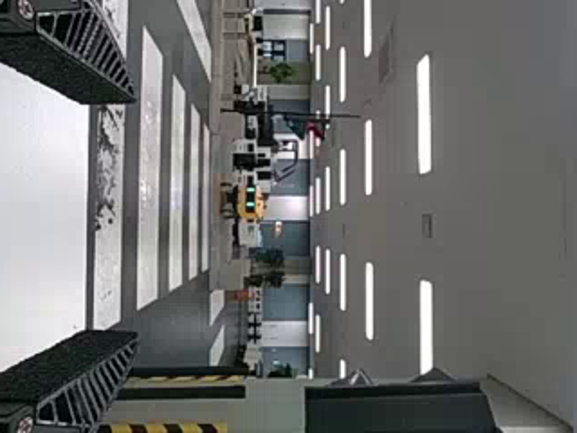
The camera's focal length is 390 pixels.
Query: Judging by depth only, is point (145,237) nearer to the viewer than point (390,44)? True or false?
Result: true
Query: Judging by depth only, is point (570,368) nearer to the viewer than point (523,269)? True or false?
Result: true
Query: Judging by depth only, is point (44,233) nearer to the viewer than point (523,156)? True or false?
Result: true
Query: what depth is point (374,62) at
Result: The camera's distance to point (374,62) comes out to 6.48 m.
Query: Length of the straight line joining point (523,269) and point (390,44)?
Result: The distance from point (523,269) to point (390,44) is 4.17 m.
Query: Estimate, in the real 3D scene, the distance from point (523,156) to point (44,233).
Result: The distance of point (523,156) from point (44,233) is about 2.87 m.
